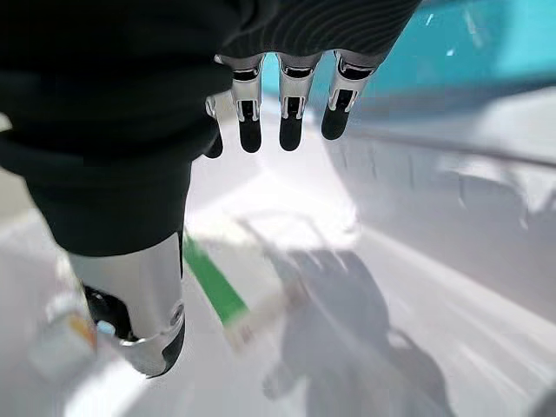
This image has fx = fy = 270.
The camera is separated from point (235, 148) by 411 mm.
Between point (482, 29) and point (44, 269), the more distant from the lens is point (44, 269).
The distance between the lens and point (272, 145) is 422 mm.
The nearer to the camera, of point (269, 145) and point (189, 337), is point (189, 337).
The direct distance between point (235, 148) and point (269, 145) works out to 54 mm.
